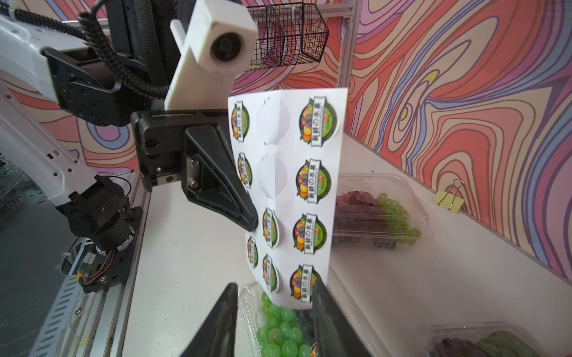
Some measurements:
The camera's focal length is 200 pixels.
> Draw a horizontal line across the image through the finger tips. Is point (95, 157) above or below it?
Above.
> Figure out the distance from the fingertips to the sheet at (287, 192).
4.7 cm.
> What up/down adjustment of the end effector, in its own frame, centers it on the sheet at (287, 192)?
3.1 cm up.
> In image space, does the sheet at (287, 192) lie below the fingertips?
No.
